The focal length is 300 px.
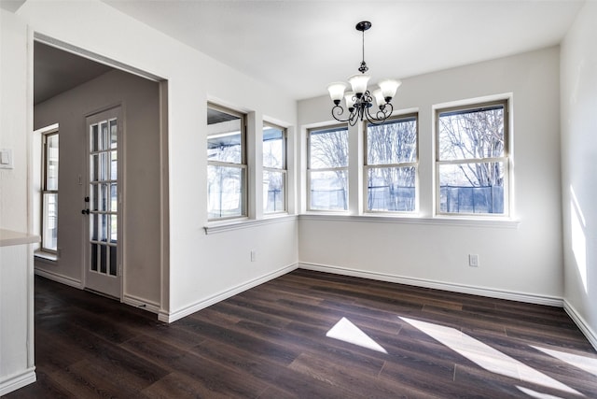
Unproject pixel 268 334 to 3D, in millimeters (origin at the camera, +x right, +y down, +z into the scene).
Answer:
(-250, 1114, 2494)

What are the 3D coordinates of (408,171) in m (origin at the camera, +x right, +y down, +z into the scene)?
(1.40, -0.36, 3.86)

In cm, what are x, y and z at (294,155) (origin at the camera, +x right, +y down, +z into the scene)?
(-6, -65, 452)

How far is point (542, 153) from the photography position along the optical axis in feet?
9.98

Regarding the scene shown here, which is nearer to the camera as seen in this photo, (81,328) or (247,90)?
(81,328)

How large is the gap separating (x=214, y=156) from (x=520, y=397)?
10.7 feet

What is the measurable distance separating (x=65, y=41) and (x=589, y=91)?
3.85m

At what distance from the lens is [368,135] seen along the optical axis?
418 centimetres

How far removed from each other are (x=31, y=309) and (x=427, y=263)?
3685 millimetres

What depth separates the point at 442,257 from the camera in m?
3.57

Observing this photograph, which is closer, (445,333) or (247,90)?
(445,333)

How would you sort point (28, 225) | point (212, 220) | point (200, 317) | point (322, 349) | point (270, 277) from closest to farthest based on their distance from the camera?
1. point (28, 225)
2. point (322, 349)
3. point (200, 317)
4. point (212, 220)
5. point (270, 277)

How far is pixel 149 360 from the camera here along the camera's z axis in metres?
2.12

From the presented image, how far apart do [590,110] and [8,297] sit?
4.12m

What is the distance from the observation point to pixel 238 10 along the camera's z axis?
2.39 m

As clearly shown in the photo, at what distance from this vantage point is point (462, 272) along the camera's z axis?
3.47 m

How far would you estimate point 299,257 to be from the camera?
4.66 metres

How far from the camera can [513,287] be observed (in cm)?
322

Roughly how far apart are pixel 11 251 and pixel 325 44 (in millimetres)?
2875

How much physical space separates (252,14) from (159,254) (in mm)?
2279

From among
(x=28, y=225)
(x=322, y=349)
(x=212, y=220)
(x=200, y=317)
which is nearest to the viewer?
(x=28, y=225)

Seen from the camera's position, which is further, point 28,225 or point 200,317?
point 200,317

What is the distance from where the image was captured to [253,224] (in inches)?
149
